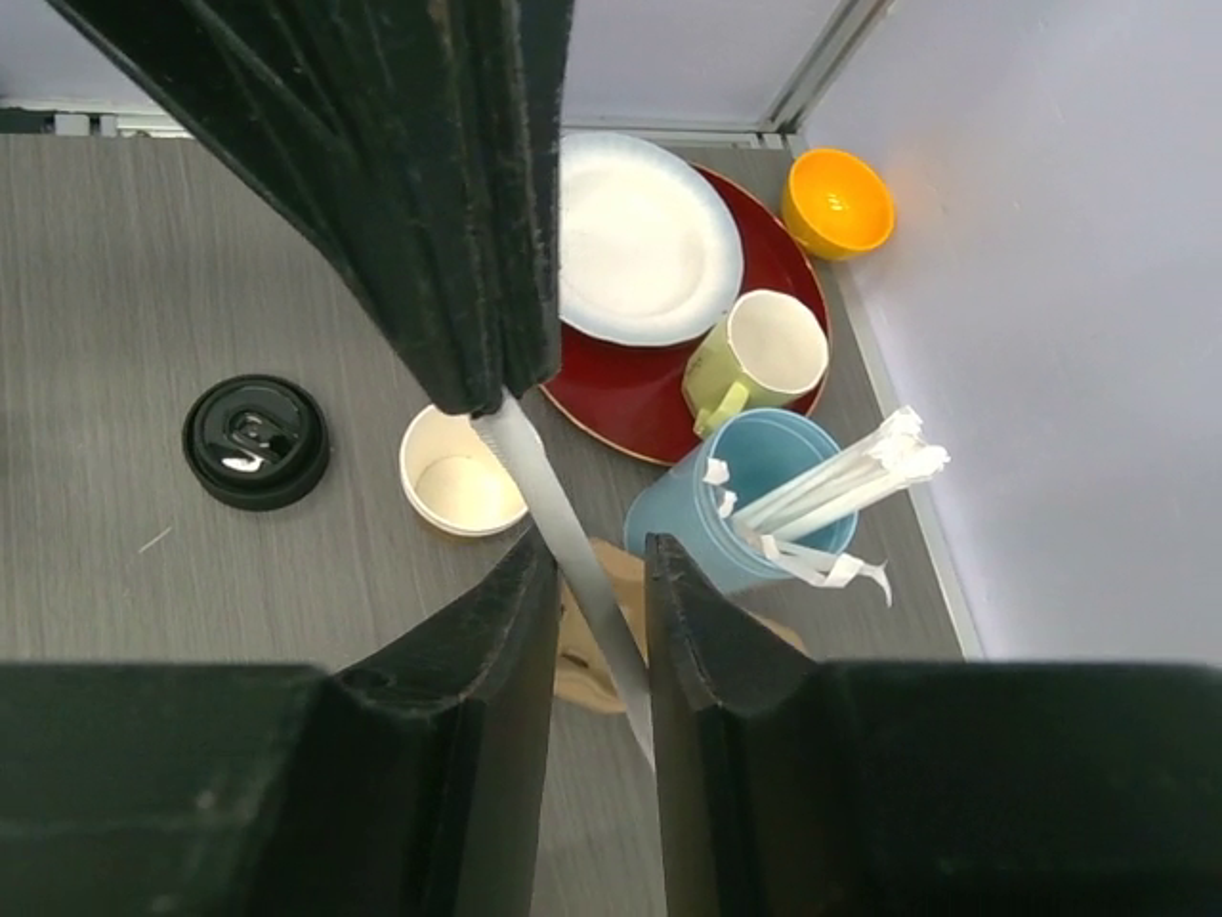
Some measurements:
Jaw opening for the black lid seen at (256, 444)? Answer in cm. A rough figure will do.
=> 9 cm
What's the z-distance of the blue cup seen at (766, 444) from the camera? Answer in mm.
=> 506 mm
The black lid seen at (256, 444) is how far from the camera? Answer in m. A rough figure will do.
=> 0.48 m
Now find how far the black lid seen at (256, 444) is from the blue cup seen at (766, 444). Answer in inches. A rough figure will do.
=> 13 in
